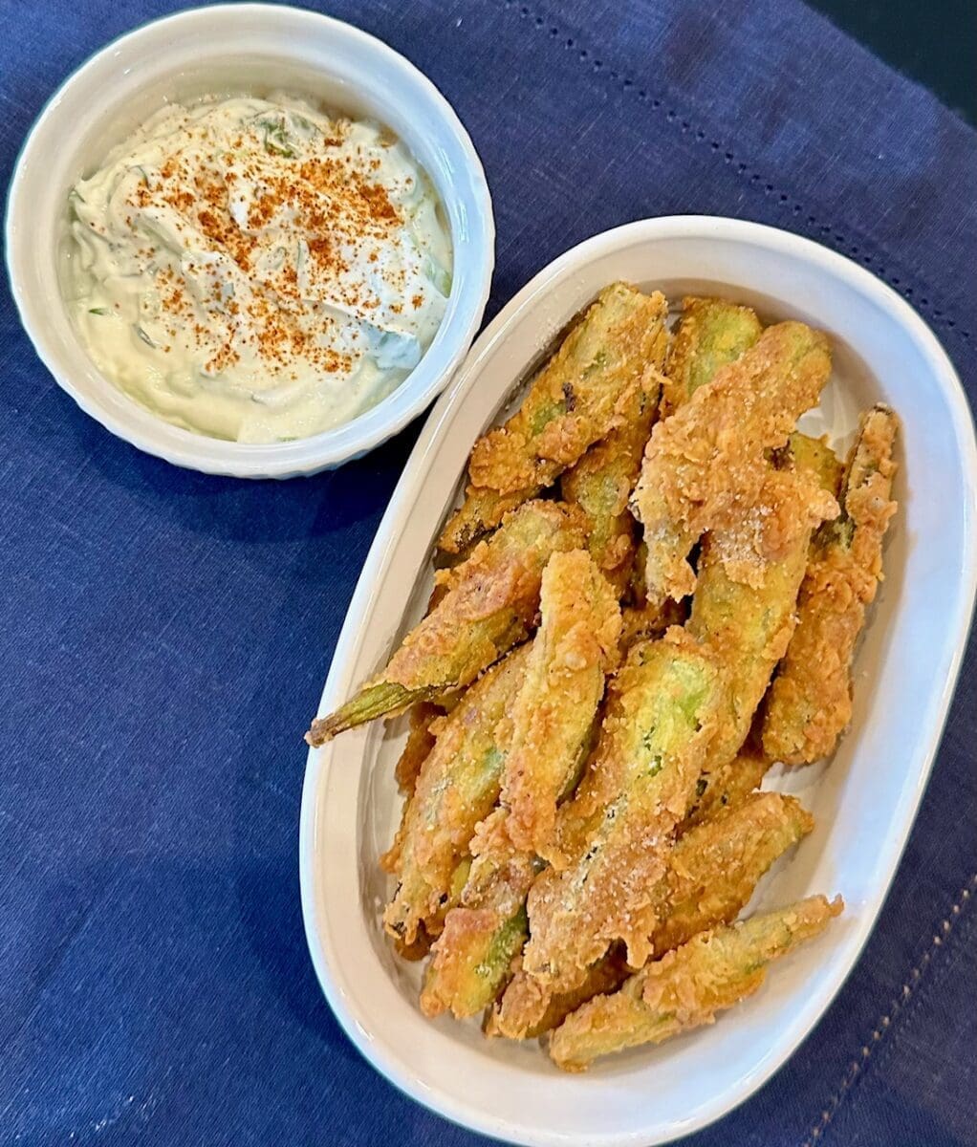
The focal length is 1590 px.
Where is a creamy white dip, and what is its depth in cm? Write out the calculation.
Pixel: (256, 269)
Endpoints: (70, 262), (448, 271)
Apparent size = √((448 - 70)² + (271 - 262)²) = 378 px
Physical size ≈ 7.4 cm
Distance = focal length · physical size / apparent size = 1590 · 7.4 / 378 = 31.1 cm
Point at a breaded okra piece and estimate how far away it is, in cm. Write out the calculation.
Pixel: (528, 784)
Endpoints: (455, 1014), (590, 556)
Apparent size = √((590 - 455)² + (1014 - 556)²) = 477 px
Physical size ≈ 9.4 cm
Distance = focal length · physical size / apparent size = 1590 · 9.4 / 477 = 31.3 cm
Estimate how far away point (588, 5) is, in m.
0.358
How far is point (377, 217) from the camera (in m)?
0.315
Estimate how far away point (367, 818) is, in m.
0.336
